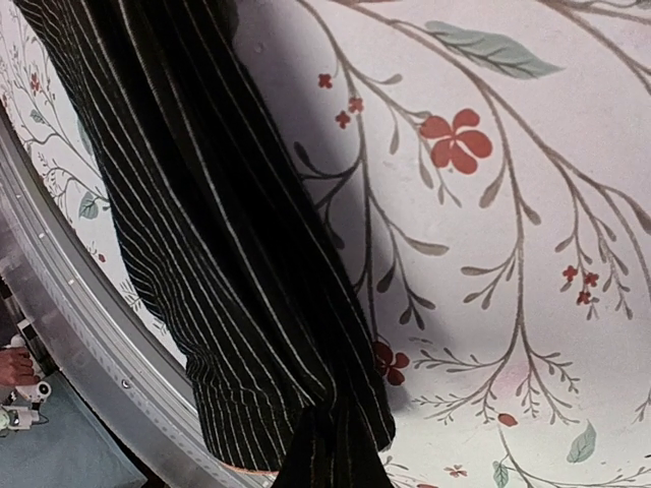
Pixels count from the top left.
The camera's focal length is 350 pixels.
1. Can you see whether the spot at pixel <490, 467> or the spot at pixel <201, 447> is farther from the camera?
spot at pixel <201, 447>
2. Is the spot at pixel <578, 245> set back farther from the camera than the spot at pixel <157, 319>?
Nope.
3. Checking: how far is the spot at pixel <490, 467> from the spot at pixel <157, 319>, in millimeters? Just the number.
177
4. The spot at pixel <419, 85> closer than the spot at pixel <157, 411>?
Yep.
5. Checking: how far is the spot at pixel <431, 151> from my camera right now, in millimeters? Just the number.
74
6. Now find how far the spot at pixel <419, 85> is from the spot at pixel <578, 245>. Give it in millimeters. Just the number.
52
